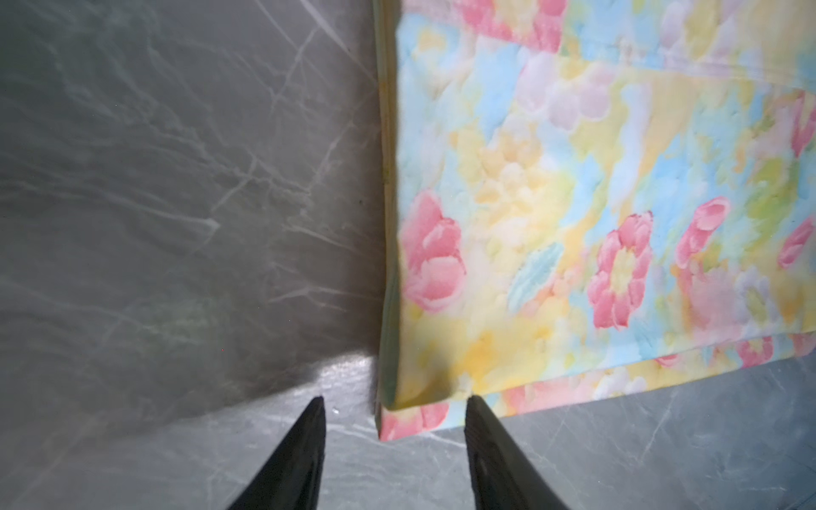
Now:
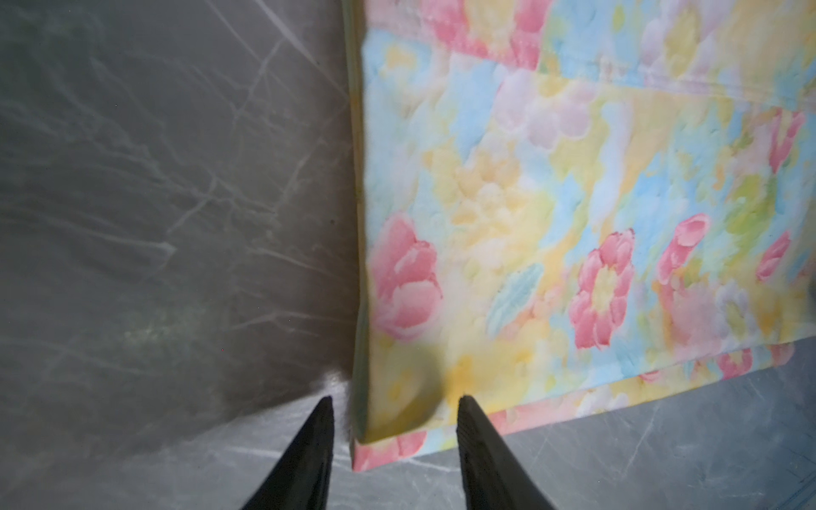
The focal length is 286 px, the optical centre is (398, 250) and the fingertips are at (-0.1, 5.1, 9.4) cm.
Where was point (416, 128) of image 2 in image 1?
[443, 108]
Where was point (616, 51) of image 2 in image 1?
[635, 34]
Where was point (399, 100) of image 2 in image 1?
[429, 81]
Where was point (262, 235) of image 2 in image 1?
[296, 213]
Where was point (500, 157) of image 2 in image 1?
[522, 138]
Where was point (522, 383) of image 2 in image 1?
[541, 359]
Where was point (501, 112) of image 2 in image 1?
[523, 94]
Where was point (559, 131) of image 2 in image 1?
[580, 113]
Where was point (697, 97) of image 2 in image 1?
[717, 79]
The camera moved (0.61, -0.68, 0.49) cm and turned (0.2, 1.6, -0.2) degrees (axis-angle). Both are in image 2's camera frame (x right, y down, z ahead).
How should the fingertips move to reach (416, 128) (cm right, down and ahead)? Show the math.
Match in image 1: (443, 108)
Lens distortion: small
With the camera's turn undone = (443, 108) rotated by (-0.2, -1.6, 0.2) degrees = (435, 110)
Parallax in x = 435 - 416 = 19 px
Pixels from centre = 435 - 398 = 37 px
Depth = (focal length * move right - pixels from centre * move ahead) / parallax = (286 * 0.61 - 37 * 0.49) / 19 = (174.46 - 18.13) / 19 = 156.33 / 19 = 8.2 cm
Right of the camera ≈ 0.5 cm
Down from the camera ≈ -3.3 cm
Offset = (right, down, depth) - fingertips = (0.5, -3.3, 8.2) - (-0.1, 5.1, 9.4) = (0.6, -8.4, -1.2) cm
If I closed now, would that point be between the fingertips? no
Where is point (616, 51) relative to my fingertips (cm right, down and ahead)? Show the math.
Match in image 1: (635, 34)
Lens distortion: small, but non-square pixels can throw off triangulation
Estimated depth ≈ 10.6 cm
Right of the camera ≈ 8.1 cm
Down from the camera ≈ -6.9 cm
Offset = (right, down, depth) - fingertips = (8.1, -6.9, 10.6) - (-0.1, 5.1, 9.4) = (8.2, -12.0, 1.2) cm
If I closed now, would that point be between the fingertips? no
